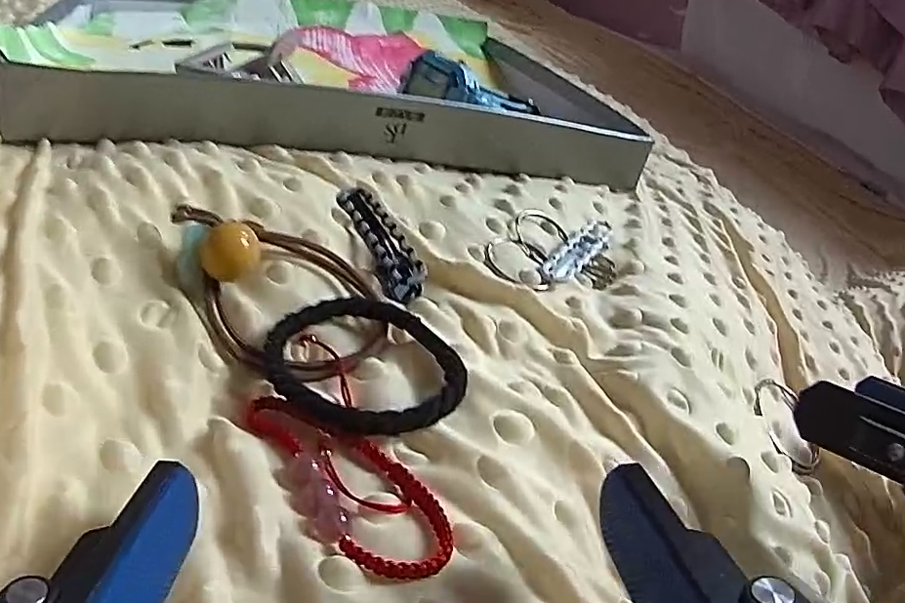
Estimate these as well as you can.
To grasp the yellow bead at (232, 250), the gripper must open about 2cm.
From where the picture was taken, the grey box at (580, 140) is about 30cm away.
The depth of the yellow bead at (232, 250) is 17cm.
